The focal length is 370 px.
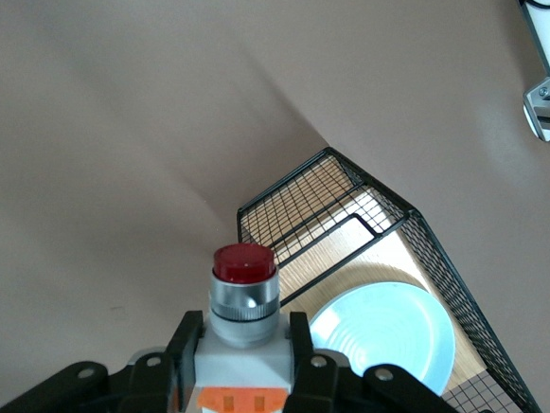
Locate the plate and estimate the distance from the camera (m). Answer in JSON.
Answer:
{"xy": [387, 341], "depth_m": 0.414}

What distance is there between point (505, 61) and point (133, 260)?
1.885 ft

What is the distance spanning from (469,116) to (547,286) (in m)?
0.335

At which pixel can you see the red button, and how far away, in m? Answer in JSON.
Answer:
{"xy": [241, 309], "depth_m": 0.131}

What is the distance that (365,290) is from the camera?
385mm

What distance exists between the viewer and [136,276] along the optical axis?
20.86 inches

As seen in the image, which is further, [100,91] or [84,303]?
[84,303]

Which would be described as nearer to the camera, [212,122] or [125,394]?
[125,394]

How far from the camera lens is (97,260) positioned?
515 millimetres

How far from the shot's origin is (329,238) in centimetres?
36.7

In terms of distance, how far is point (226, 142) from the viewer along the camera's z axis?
0.481 meters

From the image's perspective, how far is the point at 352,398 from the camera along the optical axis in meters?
0.107

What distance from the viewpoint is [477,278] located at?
59.2 cm

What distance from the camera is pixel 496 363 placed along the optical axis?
0.382 metres

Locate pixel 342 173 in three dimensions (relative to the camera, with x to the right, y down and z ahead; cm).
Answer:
(7.6, -3.7, 41.7)

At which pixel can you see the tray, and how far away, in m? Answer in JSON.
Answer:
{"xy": [322, 197], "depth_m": 0.390}

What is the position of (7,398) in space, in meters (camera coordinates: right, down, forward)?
(-0.429, 0.307, 0.575)

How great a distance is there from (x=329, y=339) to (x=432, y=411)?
32.4cm

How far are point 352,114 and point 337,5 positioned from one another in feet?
0.431

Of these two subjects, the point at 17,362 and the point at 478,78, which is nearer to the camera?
the point at 478,78
